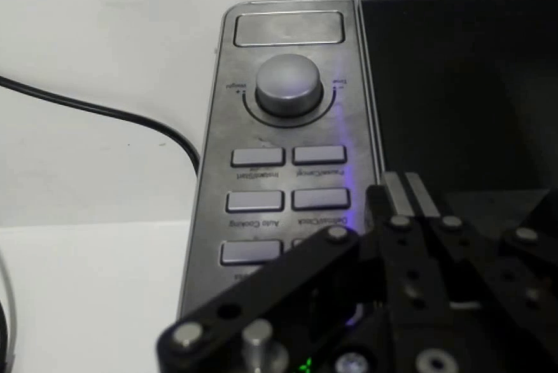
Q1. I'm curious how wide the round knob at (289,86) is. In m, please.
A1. approximately 0.030 meters

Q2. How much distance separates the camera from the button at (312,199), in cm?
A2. approximately 17.7 centimeters

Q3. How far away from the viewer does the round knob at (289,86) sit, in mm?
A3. approximately 201 millimeters

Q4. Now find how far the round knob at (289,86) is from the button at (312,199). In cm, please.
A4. approximately 5.6 centimeters

